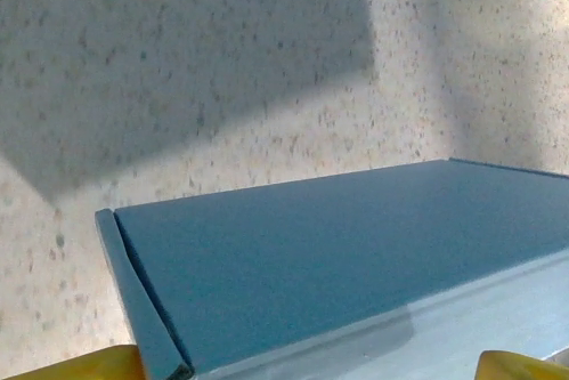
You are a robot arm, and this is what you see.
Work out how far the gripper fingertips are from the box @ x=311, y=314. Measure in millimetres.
13 mm.
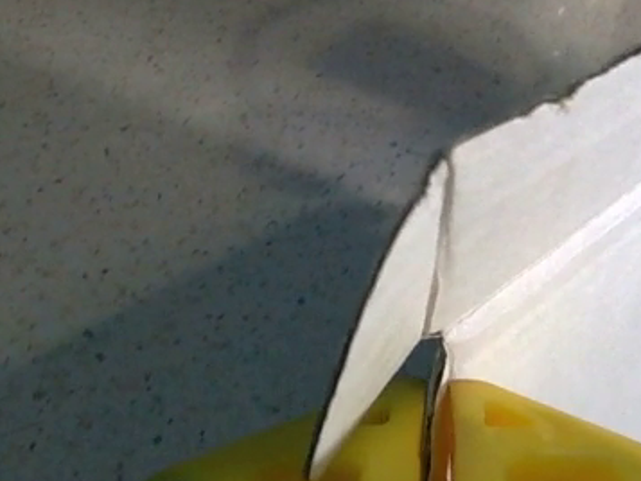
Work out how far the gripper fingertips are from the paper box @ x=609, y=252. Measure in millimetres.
41 mm.
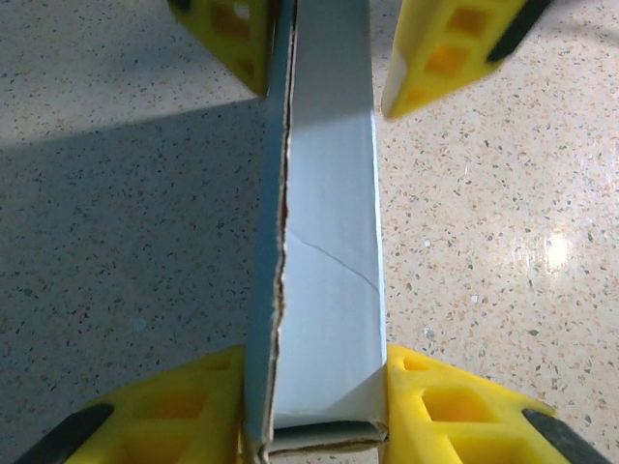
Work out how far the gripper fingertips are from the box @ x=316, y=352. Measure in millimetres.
19 mm.
